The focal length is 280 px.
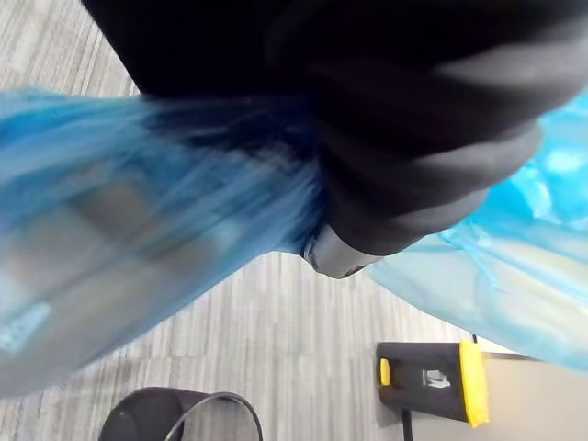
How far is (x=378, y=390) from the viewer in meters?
1.440

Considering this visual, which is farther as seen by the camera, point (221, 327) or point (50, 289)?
point (221, 327)

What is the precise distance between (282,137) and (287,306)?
99.5 centimetres

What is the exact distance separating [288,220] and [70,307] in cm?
7.8

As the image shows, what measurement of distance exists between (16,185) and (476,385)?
1.682 metres

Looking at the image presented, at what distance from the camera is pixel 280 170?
8.1 cm

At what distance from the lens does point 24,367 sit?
0.300 feet

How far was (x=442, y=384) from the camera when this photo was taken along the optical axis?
1280 mm

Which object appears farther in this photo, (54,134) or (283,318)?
(283,318)

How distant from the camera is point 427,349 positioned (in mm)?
1375

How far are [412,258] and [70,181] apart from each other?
14.1 cm

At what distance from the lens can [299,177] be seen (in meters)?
0.080

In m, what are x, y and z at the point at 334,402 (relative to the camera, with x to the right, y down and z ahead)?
(0.135, 0.705, 1.129)

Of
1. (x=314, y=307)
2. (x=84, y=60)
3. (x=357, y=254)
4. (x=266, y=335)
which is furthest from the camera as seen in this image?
(x=314, y=307)

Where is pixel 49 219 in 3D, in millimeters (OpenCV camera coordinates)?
(-83, -3, 91)

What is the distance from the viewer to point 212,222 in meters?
0.089

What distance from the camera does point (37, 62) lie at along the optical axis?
60.6 centimetres

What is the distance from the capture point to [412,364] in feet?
4.591

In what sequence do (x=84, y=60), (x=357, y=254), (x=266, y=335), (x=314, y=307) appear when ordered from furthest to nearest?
(x=314, y=307), (x=266, y=335), (x=84, y=60), (x=357, y=254)

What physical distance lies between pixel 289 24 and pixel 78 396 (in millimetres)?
842

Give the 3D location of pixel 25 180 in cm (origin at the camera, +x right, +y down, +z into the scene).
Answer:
(-8.9, -1.6, 9.0)

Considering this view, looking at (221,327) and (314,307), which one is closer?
(221,327)

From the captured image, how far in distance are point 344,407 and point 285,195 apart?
1346 millimetres
